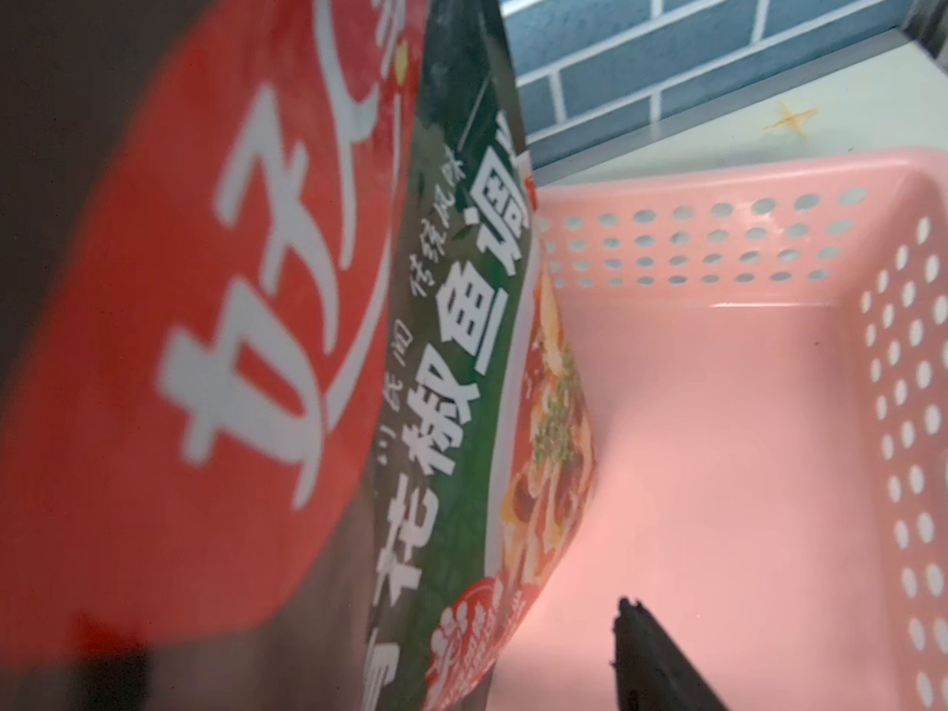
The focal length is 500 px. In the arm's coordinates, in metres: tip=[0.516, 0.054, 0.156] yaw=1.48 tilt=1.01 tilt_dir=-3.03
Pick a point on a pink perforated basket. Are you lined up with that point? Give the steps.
Pink perforated basket: at (836, 511)
Going straight down, the gripper lands at: (578, 643)
Gap right in the picture: about 0.108 m
Gap up in the picture: about 0.045 m
Picture right, in the arm's axes = (cos(yaw), sin(yaw)) = (cos(1.48), sin(1.48)) = (0.091, 0.996)
Picture up, in the arm's axes = (-sin(yaw), cos(yaw)) = (-0.996, 0.091)
Move = gap right * picture right + gap up * picture up = 0.108 * (0.091, 0.996) + 0.045 * (-0.996, 0.091) = (-0.035, 0.112) m
New position = tip + move = (0.516, 0.054) + (-0.035, 0.112) = (0.481, 0.166) m
Length of the move = sqrt((-0.035)^2 + 0.112^2) = 0.117 m
Lined up (within 0.02 m)? 0.117 >= 0.02, so no
